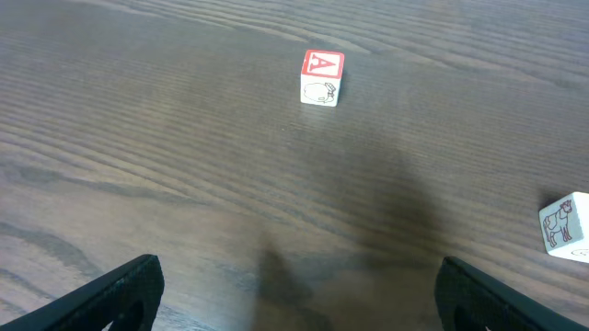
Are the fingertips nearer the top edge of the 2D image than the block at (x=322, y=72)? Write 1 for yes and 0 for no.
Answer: 0.
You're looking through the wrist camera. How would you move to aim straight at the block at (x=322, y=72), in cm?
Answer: Right: 2.0cm, up: 3.7cm.
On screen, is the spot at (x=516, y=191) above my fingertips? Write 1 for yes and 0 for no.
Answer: 1.
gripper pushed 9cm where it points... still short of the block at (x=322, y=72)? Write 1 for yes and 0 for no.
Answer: 1
